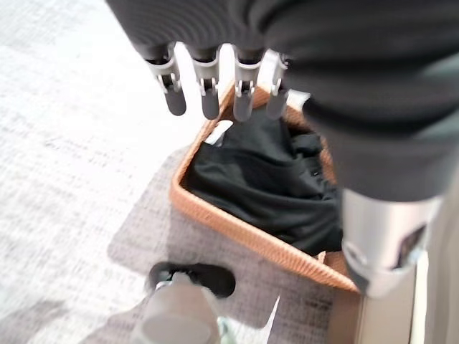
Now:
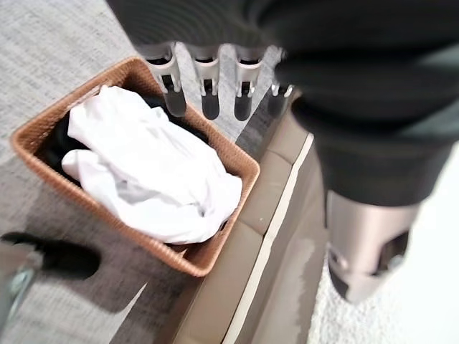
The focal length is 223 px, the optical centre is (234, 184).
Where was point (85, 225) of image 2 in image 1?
[214, 245]
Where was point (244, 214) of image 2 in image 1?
hidden
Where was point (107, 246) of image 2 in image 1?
[236, 262]
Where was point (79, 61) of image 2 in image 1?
hidden
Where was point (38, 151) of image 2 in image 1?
[185, 184]
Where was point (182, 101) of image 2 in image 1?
on the gripper
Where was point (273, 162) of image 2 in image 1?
hidden
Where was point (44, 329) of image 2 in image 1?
out of view
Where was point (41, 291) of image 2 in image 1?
hidden
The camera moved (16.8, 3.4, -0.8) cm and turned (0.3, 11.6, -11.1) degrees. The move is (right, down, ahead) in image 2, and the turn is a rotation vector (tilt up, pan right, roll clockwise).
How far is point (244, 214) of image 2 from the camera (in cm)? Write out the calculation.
In image 1: hidden, so can't triangulate
Depth by eye ≈ 50.8 cm
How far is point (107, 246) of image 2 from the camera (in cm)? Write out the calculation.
In image 1: (236, 262)
Lens distortion: small
Without the rotation = (236, 262) rotated by (-0.3, -11.6, 11.1) degrees = (175, 260)
Disparity in x = 175 - 107 = 68 px
Pixels from centre = 175 - 234 = -59 px
Depth = (focal length · move right - pixels from centre · move ahead) / disparity = (223 · 16.8 - (-59) · (-0.8)) / 68 = (3746.4 - 47.2) / 68 = 3699.2 / 68 = 54.4 cm
